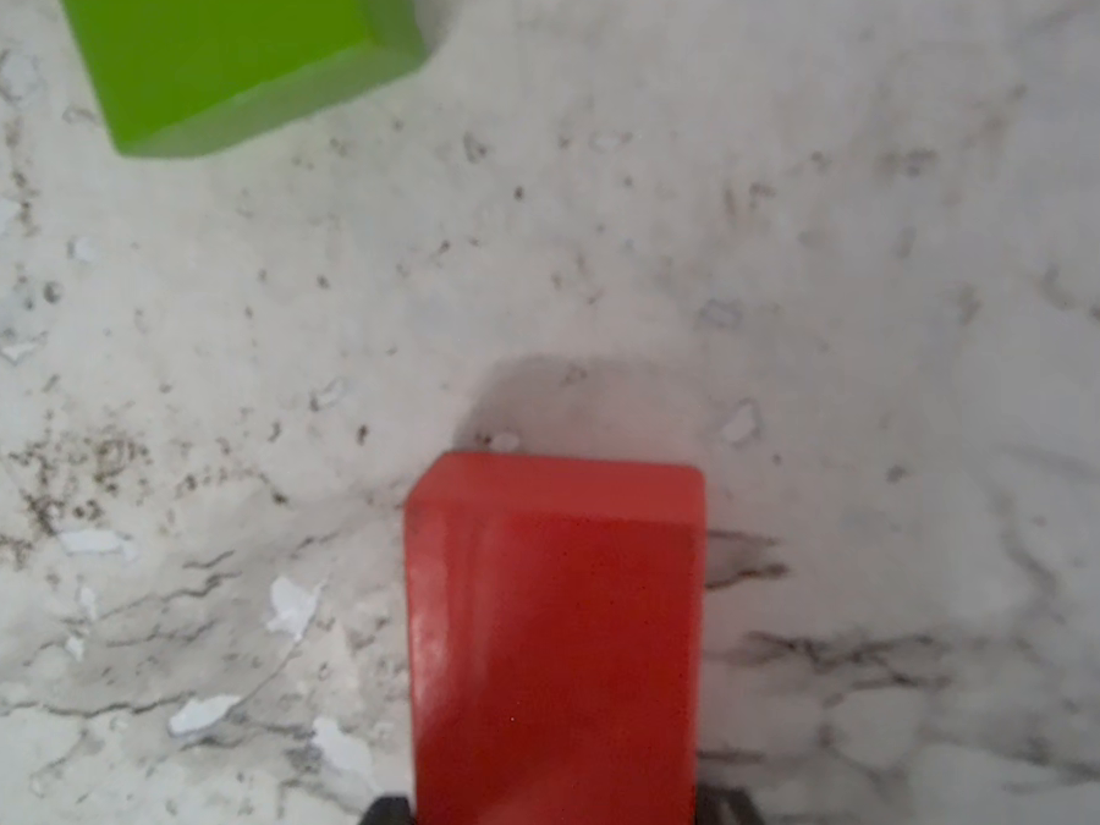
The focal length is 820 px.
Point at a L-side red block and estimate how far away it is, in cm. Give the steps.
Pixel: (551, 550)
Edge pixels: (414, 752), (695, 764)
Span in pixels = √((695 - 414)² + (764 - 752)²) = 281 px
Actual span ≈ 2.7 cm
Distance = focal length · actual span / span in pixels = 820 · 2.7 / 281 = 7.9 cm
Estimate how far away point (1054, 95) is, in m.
0.075
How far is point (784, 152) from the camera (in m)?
0.080
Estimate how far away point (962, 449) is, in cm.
8.3
